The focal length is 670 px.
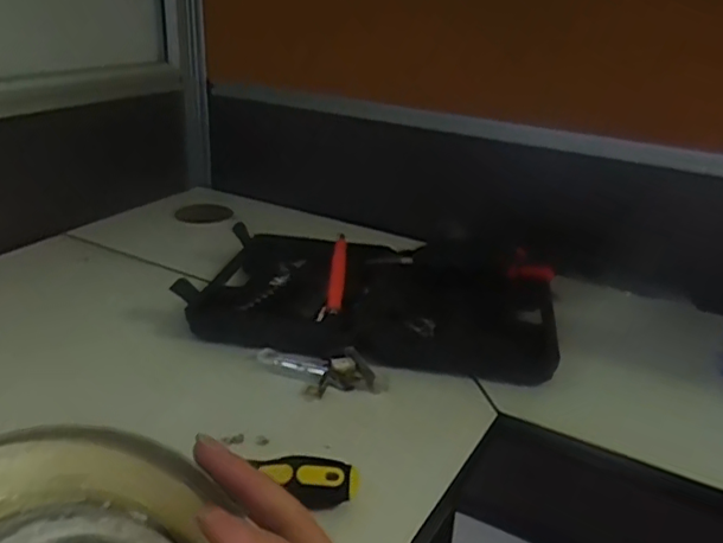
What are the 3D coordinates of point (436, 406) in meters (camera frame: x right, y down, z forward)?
(0.061, 0.109, 0.544)

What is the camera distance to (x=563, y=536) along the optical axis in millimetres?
577

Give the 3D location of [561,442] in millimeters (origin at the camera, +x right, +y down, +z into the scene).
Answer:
(154, 132, 516)

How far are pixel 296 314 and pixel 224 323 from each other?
0.068m

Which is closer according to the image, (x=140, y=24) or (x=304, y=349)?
(x=304, y=349)

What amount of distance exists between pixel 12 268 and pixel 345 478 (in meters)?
0.546

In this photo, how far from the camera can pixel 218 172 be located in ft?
3.337

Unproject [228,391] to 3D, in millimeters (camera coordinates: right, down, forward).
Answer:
(-115, 104, 578)

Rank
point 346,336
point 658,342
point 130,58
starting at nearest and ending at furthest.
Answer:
1. point 346,336
2. point 658,342
3. point 130,58

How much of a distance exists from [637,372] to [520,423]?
13.6cm

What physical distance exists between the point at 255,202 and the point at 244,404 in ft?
1.565

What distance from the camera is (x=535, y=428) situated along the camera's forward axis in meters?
0.525

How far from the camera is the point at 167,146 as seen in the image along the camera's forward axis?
1.007 m

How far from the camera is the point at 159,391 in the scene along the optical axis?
59.4 centimetres

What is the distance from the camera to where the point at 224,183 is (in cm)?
102.1

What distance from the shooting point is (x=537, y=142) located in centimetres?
70.2

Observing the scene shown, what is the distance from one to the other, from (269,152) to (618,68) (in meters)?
0.559

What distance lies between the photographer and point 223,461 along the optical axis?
0.832 ft

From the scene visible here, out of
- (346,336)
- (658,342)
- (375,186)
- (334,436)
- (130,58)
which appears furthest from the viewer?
(130,58)

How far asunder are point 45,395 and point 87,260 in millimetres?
224

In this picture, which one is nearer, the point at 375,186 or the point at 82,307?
the point at 82,307

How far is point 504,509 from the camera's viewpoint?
603 mm

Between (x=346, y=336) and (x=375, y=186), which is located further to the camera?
(x=375, y=186)
